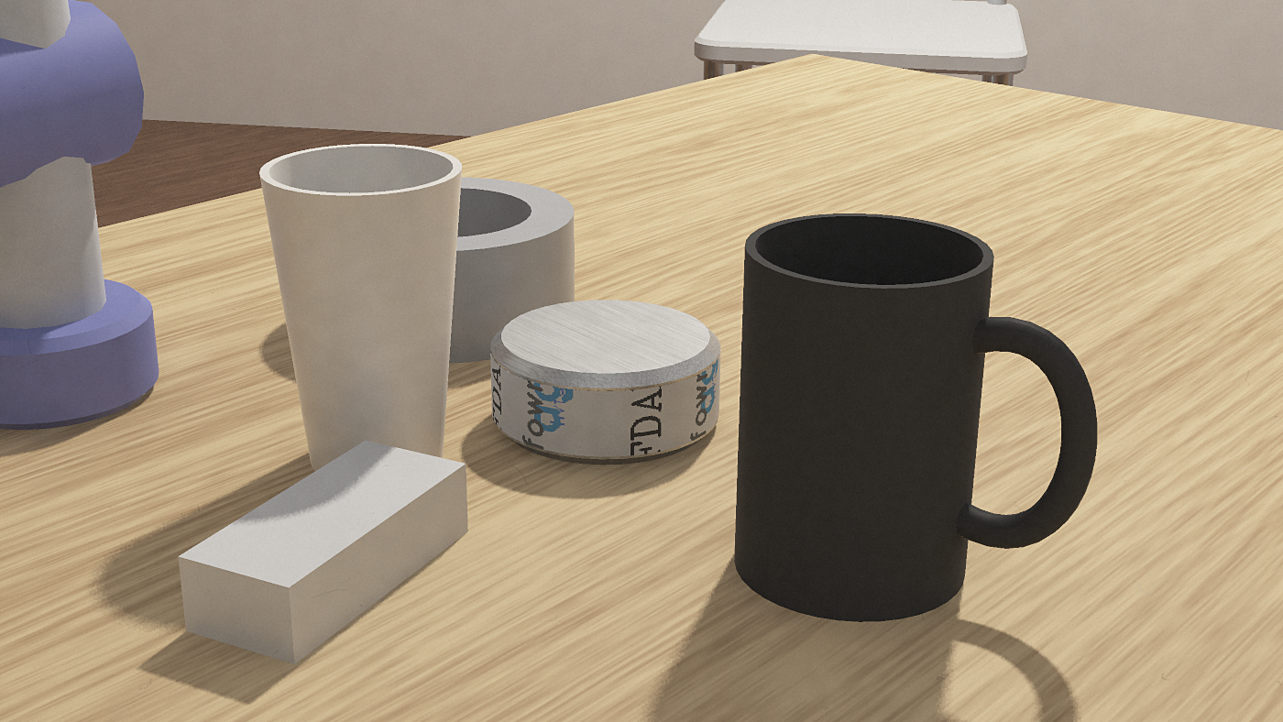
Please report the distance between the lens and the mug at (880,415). 467 mm
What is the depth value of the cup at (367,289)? 540 mm
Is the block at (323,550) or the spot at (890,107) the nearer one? the block at (323,550)
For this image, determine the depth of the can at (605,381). 577 mm
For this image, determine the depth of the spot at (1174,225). 872 mm
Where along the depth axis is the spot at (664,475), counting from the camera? 584 mm
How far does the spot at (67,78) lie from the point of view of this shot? 589 mm
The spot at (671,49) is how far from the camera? 3469 mm
